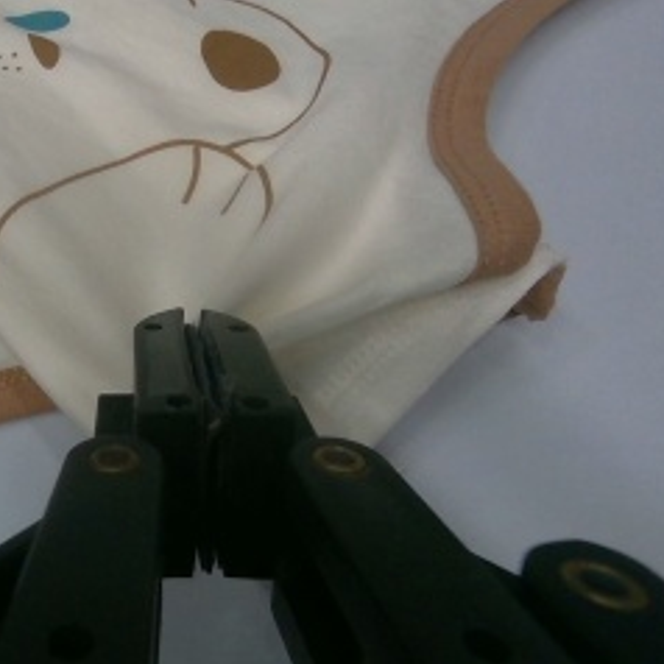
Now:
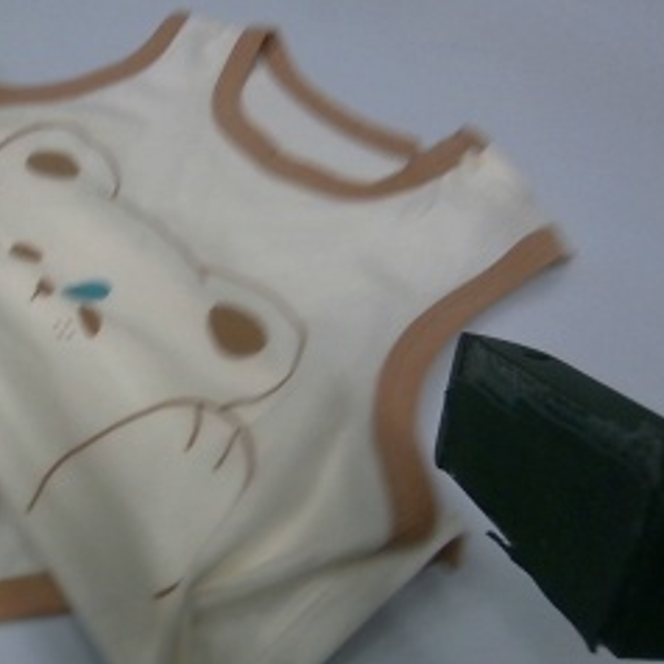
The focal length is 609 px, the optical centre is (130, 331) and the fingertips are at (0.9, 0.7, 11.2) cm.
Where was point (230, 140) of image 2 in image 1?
out of view
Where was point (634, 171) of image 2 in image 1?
out of view
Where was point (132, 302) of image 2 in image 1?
[101, 29]
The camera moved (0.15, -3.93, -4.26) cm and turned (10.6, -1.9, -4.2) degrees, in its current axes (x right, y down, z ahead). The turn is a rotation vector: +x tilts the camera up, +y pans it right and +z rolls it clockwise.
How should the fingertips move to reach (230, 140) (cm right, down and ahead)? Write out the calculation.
Match in image 1: out of view, so can't triangulate
Depth ≈ 26.8 cm
Right of the camera = (x - centre x) * depth / focal length = (230 - 130) * 26.8 / 609 = 4.4 cm
Down from the camera = (y - centre y) * depth / focal length = (140 - 331) * 26.8 / 609 = -8.4 cm
From the fingertips = (right, down, depth) - fingertips = (4.4, -8.4, 26.8) - (0.9, 0.7, 11.2) = (3.5, -9.1, 15.6) cm
Between the fingers? no
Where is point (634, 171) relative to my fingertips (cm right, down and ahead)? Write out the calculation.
Match in image 1: out of view, so can't triangulate
Depth ≈ 24.3 cm
Right of the camera ≈ 20.4 cm
Down from the camera ≈ -6.4 cm
From the fingertips = (right, down, depth) - fingertips = (20.4, -6.4, 24.3) - (0.9, 0.7, 11.2) = (19.5, -7.1, 13.1) cm
Between the fingers? no
